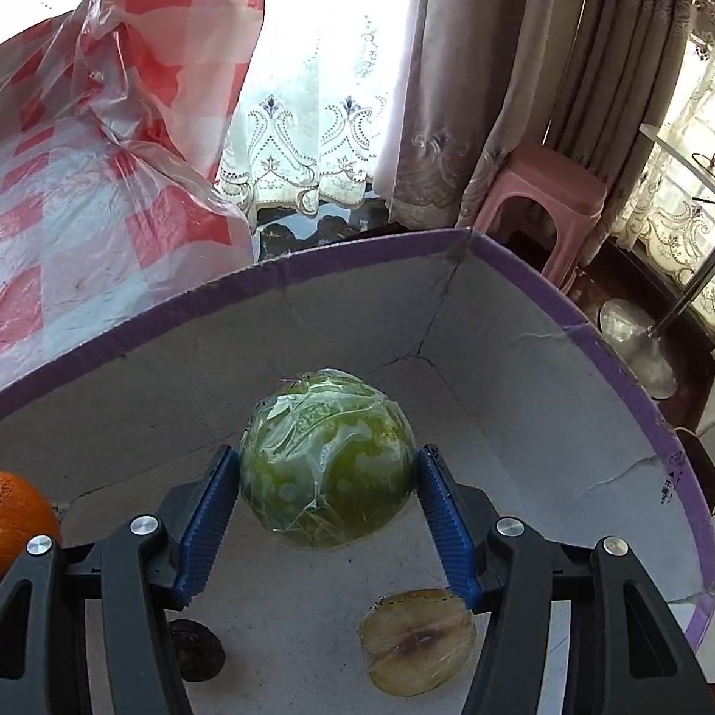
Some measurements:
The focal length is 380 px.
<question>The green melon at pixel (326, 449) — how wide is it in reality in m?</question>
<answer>0.052 meters.</answer>
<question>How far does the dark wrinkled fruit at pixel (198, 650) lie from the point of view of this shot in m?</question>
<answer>0.136 meters.</answer>
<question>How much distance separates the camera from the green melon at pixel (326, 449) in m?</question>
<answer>0.094 meters.</answer>
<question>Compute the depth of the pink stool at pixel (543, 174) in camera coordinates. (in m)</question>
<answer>0.712 meters.</answer>
